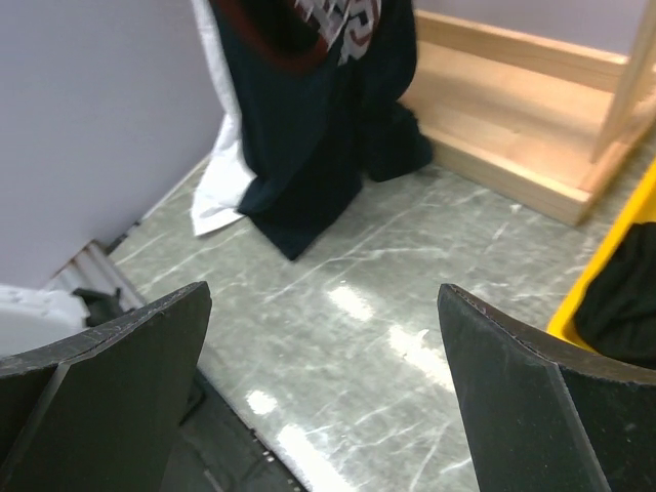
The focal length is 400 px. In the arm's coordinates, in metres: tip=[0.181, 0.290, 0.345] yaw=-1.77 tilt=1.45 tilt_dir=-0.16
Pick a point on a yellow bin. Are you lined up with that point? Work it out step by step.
Yellow bin: pixel (639, 210)
Spot straight below the gripper: (429, 425)
Gap right in the picture ~ 0.244 m
Gap up in the picture ~ 0.188 m
Picture right, in the arm's axes = (cos(yaw), sin(yaw)) = (cos(-1.77), sin(-1.77)) = (-0.198, -0.980)
Picture up, in the arm's axes = (-sin(yaw), cos(yaw)) = (0.980, -0.198)
Move = gap right * picture right + gap up * picture up = 0.244 * (-0.198, -0.980) + 0.188 * (0.980, -0.198) = (0.136, -0.276) m
New position = tip + move = (0.181, 0.290) + (0.136, -0.276) = (0.317, 0.014) m
Distance to move = sqrt(0.136**2 + (-0.276)**2) = 0.308 m
Lined up (within 0.02 m)? 0.308 >= 0.02, so no
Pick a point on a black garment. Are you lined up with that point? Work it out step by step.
Black garment: pixel (324, 120)
Spot straight below the gripper: (429, 425)
Gap right in the picture ~ -0.062 m
Gap up in the picture ~ 0.298 m
Picture right, in the arm's axes = (cos(yaw), sin(yaw)) = (cos(-1.77), sin(-1.77)) = (-0.198, -0.980)
Picture up, in the arm's axes = (-sin(yaw), cos(yaw)) = (0.980, -0.198)
Move = gap right * picture right + gap up * picture up = -0.062 * (-0.198, -0.980) + 0.298 * (0.980, -0.198) = (0.304, 0.002) m
New position = tip + move = (0.181, 0.290) + (0.304, 0.002) = (0.485, 0.292) m
Distance to move = sqrt(0.304**2 + 0.002**2) = 0.304 m
Lined up (within 0.02 m)? 0.304 >= 0.02, so no
